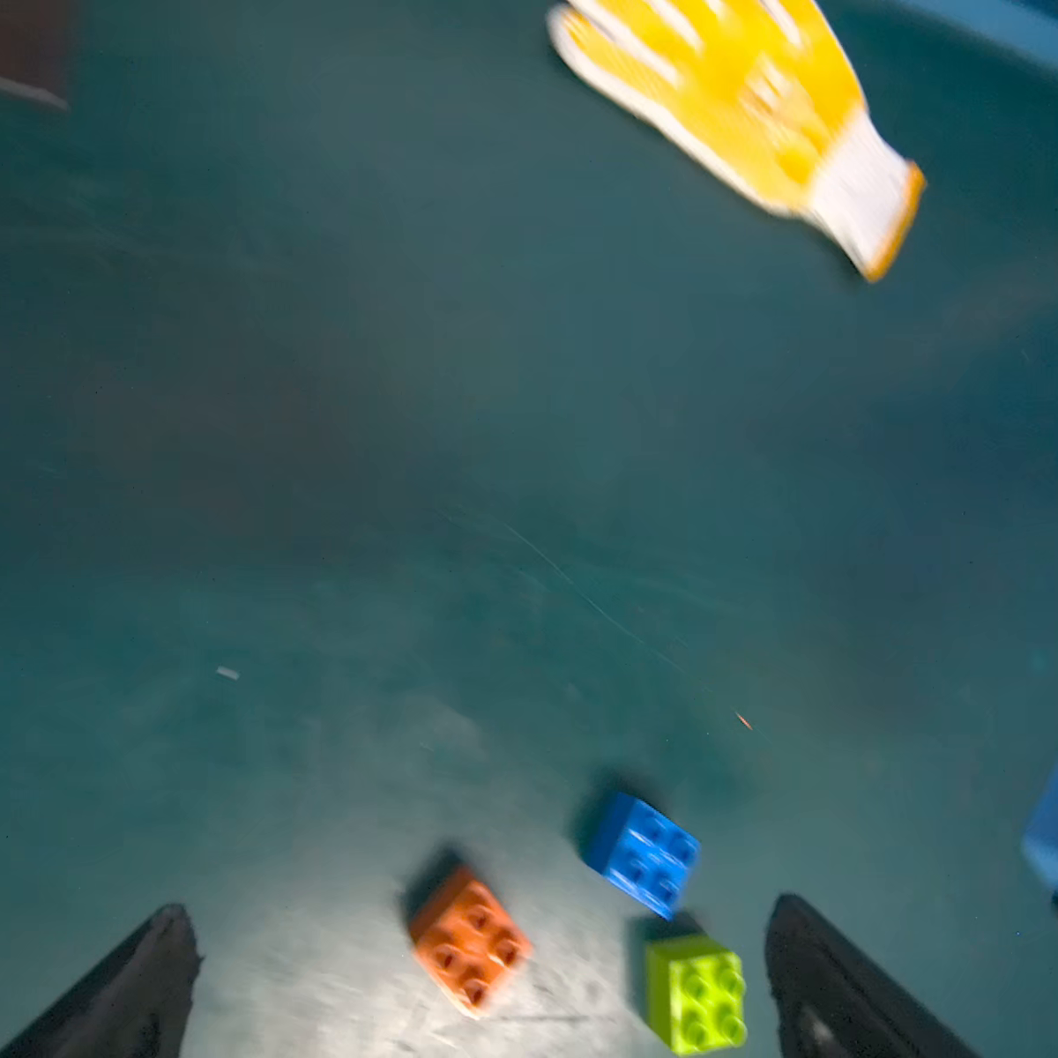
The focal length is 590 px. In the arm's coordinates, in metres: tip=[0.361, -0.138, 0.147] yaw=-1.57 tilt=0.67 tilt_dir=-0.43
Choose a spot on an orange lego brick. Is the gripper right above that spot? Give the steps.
Orange lego brick: at (469, 942)
Spot straight below the gripper: (369, 751)
Gap right in the picture ≈ 0.034 m
Gap up in the picture ≈ -0.059 m
Picture right, in the arm's axes = (cos(yaw), sin(yaw)) = (cos(-1.57), sin(-1.57)) = (0.001, -1.000)
Picture up, in the arm's axes = (-sin(yaw), cos(yaw)) = (1.000, 0.001)
Move = gap right × picture right + gap up × picture up = 0.034 × (0.001, -1.000) + (-0.059) × (1.000, 0.001) = (-0.059, -0.034) m
Goal = tip + move = (0.361, -0.138) + (-0.059, -0.034) = (0.302, -0.172) m
Distance to move = √((-0.059)² + (-0.034)²) = 0.068 m
Lined up (within 0.02 m)? 0.068 ≥ 0.02, so no
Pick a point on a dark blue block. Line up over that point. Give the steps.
Dark blue block: at (640, 850)
Spot straight below the gripper: (369, 751)
Gap right in the picture ≈ 0.103 m
Gap up in the picture ≈ -0.038 m
Picture right, in the arm's axes = (cos(yaw), sin(yaw)) = (cos(-1.57), sin(-1.57)) = (0.001, -1.000)
Picture up, in the arm's axes = (-sin(yaw), cos(yaw)) = (1.000, 0.001)
Move = gap right × picture right + gap up × picture up = 0.103 × (0.001, -1.000) + (-0.038) × (1.000, 0.001) = (-0.038, -0.103) m
Goal = tip + move = (0.361, -0.138) + (-0.038, -0.103) = (0.323, -0.241) m
Distance to move = √((-0.038)² + (-0.103)²) = 0.110 m
Lined up before the move (within 0.02 m)? 0.110 ≥ 0.02, so no
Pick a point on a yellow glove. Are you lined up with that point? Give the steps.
Yellow glove: at (733, 75)
Spot straight below the gripper: (369, 751)
Gap right in the picture ≈ 0.172 m
Gap up in the picture ≈ 0.300 m
Picture right, in the arm's axes = (cos(yaw), sin(yaw)) = (cos(-1.57), sin(-1.57)) = (0.001, -1.000)
Picture up, in the arm's axes = (-sin(yaw), cos(yaw)) = (1.000, 0.001)
Move = gap right × picture right + gap up × picture up = 0.172 × (0.001, -1.000) + 0.300 × (1.000, 0.001) = (0.300, -0.172) m
Goal = tip + move = (0.361, -0.138) + (0.300, -0.172) = (0.661, -0.310) m
Distance to move = √(0.300² + (-0.172)²) = 0.346 m
Lined up (within 0.02 m)? 0.346 ≥ 0.02, so no
